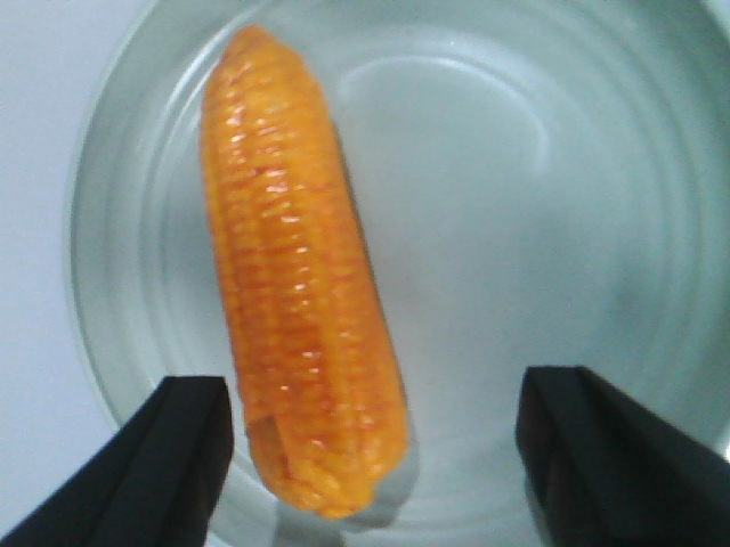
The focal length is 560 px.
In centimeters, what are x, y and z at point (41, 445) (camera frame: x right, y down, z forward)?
(-12.3, 7.1, 21.8)

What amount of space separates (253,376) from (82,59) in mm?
140

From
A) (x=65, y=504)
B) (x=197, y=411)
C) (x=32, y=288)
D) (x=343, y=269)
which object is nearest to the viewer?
(x=65, y=504)

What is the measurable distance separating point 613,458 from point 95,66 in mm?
207

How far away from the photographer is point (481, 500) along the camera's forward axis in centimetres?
16.6

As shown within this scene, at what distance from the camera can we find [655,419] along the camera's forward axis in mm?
89

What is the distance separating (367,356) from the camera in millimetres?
146

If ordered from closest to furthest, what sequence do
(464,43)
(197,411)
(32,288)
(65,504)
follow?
(65,504)
(197,411)
(464,43)
(32,288)

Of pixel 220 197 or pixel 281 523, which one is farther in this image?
pixel 281 523

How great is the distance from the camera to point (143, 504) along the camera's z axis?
0.249 feet

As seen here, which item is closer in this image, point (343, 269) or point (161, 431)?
point (161, 431)

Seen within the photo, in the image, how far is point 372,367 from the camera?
0.482 ft

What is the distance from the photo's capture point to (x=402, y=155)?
17.5 cm

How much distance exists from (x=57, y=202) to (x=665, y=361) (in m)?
0.21

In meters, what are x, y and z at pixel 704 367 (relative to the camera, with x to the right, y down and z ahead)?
(0.086, 0.027, 0.142)

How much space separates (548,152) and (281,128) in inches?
3.02

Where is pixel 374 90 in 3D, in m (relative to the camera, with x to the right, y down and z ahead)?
(0.004, -0.053, 0.176)

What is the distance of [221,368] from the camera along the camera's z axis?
0.19 meters

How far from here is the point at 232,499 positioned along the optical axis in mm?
177

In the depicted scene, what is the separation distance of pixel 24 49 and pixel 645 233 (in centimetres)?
22.5

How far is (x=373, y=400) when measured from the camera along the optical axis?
0.478 feet

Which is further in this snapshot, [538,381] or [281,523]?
[281,523]

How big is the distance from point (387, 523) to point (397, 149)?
0.12 metres
